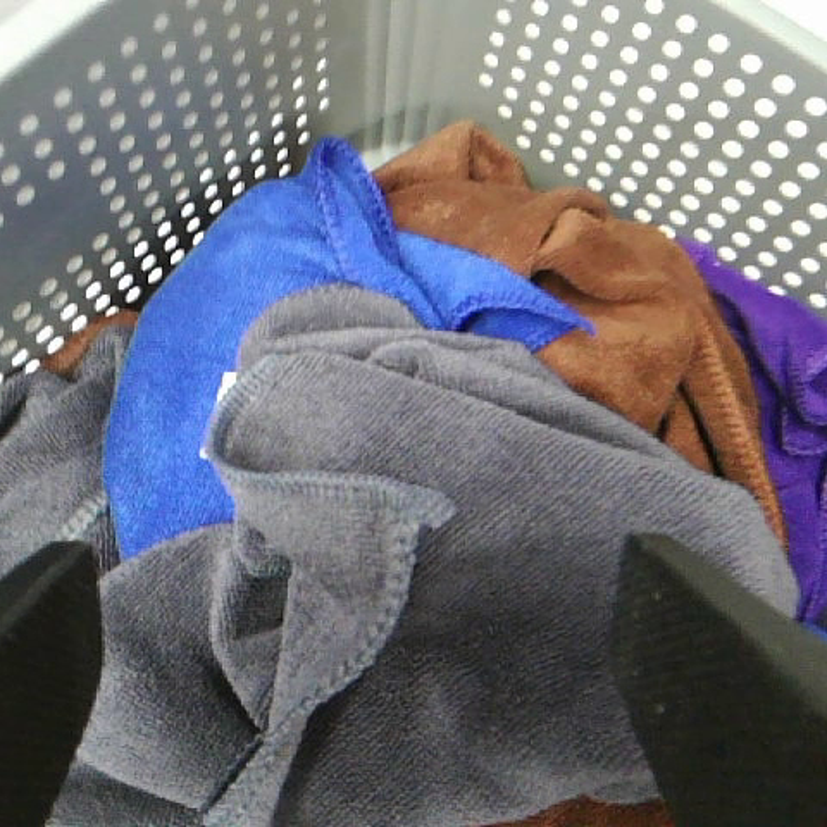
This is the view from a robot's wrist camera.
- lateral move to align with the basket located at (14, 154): 7.7 cm left
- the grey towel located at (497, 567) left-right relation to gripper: Right
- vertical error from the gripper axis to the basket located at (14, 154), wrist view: 5.0 cm up
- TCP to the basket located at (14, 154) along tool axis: 10.4 cm
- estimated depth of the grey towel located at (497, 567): 19.2 cm
